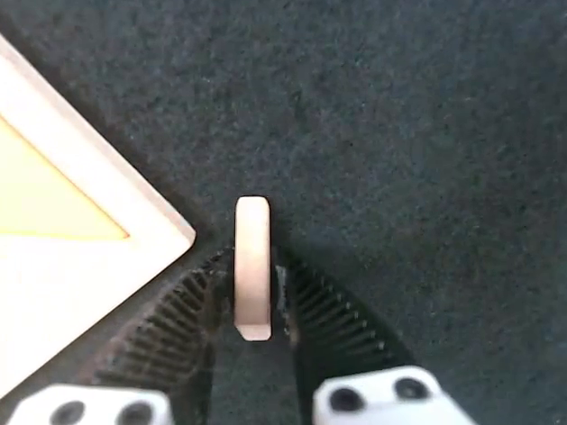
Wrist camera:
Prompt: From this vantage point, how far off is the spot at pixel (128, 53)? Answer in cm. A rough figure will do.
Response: 10

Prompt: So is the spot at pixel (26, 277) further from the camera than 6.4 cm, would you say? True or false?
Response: True

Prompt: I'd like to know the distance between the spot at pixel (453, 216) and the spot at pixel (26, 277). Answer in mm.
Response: 124

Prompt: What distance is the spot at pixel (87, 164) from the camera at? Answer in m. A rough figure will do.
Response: 0.10

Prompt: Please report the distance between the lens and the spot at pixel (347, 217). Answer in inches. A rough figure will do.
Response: 5

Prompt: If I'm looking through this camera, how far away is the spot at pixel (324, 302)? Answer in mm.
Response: 105

